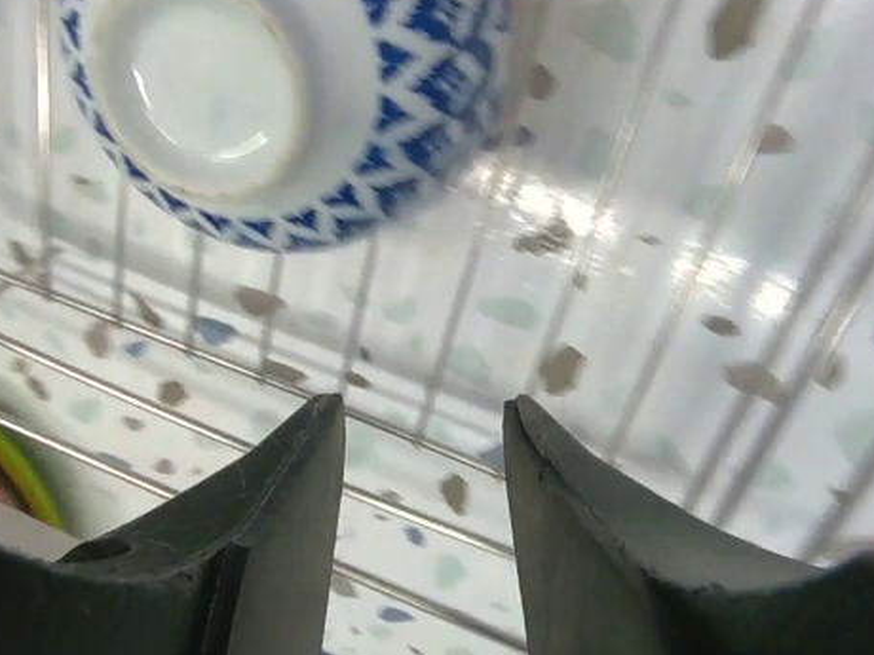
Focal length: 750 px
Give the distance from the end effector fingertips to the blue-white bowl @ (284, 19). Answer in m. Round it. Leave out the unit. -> 0.08
